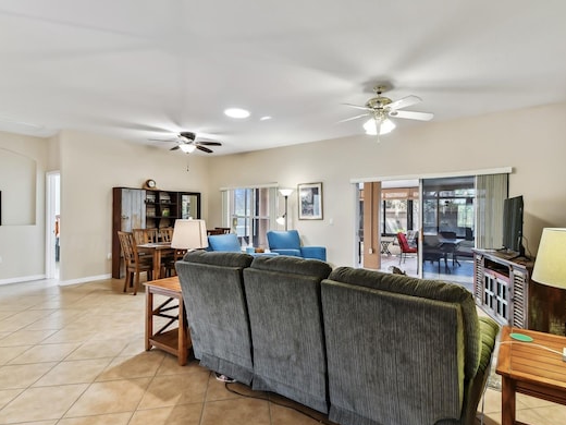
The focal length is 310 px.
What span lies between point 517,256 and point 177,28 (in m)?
3.97

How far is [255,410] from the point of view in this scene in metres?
2.00

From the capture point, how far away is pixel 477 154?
167 inches

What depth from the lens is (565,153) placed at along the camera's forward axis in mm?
3619

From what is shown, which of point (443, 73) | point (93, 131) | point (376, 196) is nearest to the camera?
point (443, 73)

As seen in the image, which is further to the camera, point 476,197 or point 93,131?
point 93,131

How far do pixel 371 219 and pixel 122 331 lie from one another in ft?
16.6

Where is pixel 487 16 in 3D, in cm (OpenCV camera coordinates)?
(143, -136, 210)

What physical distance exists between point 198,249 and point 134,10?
1915 mm

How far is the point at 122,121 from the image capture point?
489 cm

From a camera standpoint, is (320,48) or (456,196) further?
(456,196)

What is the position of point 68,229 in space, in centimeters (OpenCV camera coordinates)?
(-363, 29, 559)

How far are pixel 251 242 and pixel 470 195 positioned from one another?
4.61 meters

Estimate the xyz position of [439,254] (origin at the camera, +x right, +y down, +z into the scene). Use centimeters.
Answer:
(271, 73, 524)

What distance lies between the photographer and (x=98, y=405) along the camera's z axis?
2109 millimetres

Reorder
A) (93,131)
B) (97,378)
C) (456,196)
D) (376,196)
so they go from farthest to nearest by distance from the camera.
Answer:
1. (376,196)
2. (93,131)
3. (456,196)
4. (97,378)

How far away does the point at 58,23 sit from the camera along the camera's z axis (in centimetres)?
240

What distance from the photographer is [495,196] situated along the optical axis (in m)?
4.11

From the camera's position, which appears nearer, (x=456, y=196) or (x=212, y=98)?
(x=212, y=98)

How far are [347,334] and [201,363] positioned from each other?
144cm

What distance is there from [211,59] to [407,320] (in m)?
2.64

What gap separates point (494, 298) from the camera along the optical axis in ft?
11.7

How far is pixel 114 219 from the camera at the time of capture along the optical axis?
20.0 ft
